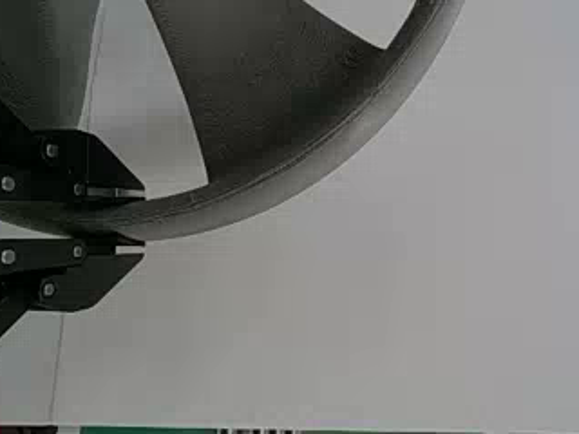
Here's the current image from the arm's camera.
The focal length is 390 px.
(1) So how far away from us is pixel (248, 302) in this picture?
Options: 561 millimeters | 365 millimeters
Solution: 365 millimeters
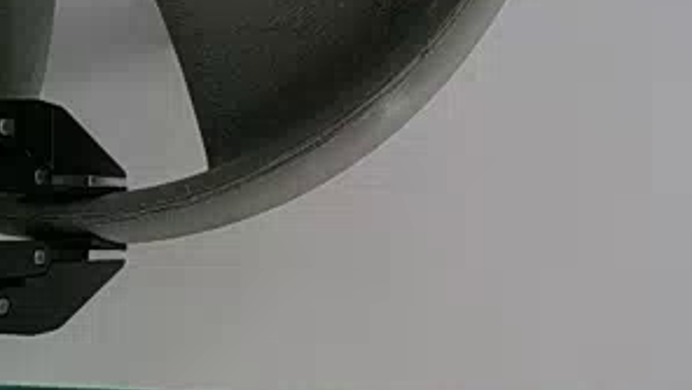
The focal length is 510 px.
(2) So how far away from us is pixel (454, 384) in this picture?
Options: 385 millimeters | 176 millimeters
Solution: 385 millimeters
